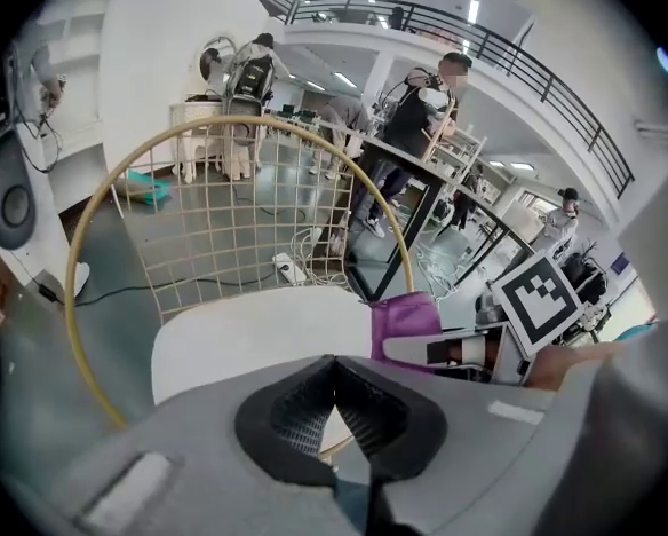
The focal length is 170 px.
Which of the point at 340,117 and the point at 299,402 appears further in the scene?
the point at 340,117

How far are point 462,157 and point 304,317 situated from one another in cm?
369.2

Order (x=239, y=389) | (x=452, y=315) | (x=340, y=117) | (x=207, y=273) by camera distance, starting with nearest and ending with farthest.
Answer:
1. (x=239, y=389)
2. (x=207, y=273)
3. (x=452, y=315)
4. (x=340, y=117)

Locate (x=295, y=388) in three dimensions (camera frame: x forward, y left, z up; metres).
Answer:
(0.064, 0.016, -0.052)

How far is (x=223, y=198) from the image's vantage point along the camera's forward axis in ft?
4.13

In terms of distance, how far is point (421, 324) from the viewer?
0.613ft

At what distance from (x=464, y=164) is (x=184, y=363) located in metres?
3.81

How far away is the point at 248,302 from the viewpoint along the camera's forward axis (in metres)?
0.30

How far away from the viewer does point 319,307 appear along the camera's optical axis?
340 millimetres

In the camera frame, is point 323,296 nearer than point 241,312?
No

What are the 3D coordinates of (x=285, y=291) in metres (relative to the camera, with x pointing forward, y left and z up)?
(0.347, 0.101, -0.048)

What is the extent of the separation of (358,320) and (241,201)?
1.45 metres

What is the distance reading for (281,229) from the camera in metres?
1.20

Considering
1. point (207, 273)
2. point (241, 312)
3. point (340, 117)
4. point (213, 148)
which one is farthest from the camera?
point (340, 117)

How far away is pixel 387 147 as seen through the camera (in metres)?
0.44

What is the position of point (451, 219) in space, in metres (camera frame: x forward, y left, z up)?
(2.430, -1.873, 0.784)

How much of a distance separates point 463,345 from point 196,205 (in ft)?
5.35

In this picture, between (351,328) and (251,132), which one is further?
(251,132)

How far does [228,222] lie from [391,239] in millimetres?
1420

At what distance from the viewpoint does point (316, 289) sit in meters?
0.37

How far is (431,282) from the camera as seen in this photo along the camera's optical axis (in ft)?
4.46

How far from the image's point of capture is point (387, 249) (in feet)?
4.86

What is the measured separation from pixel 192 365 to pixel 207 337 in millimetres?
51
